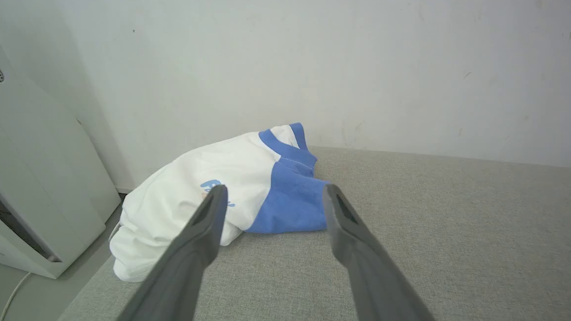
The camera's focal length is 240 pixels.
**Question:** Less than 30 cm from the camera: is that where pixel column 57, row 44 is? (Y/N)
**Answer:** N

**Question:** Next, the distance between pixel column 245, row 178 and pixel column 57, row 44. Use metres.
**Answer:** Somewhere around 0.796 m.

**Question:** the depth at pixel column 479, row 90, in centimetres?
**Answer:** The depth is 51.1 cm.

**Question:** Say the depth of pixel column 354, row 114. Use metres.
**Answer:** 0.600 m from the camera.

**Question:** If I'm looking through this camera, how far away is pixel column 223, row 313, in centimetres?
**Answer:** 21.0 cm.

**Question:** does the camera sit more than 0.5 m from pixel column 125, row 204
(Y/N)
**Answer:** N

